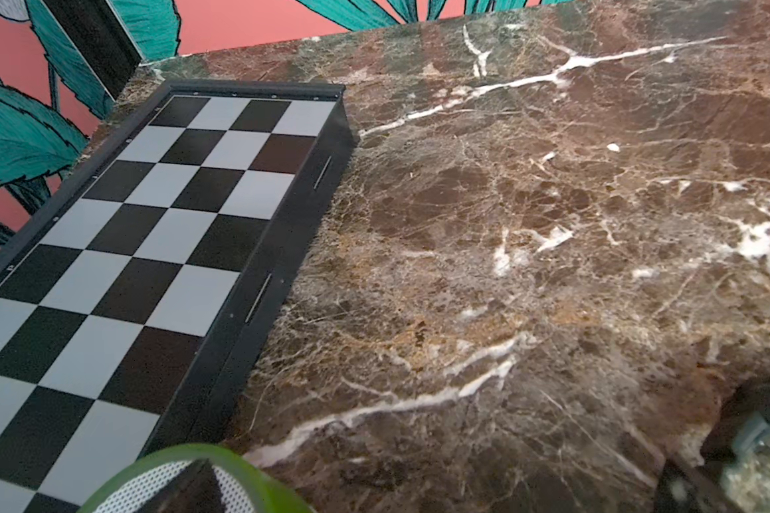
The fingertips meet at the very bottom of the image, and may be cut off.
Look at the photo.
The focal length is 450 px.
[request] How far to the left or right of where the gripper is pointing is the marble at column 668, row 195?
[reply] Right 12.1 cm.
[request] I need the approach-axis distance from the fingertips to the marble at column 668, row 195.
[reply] 15.0 cm.
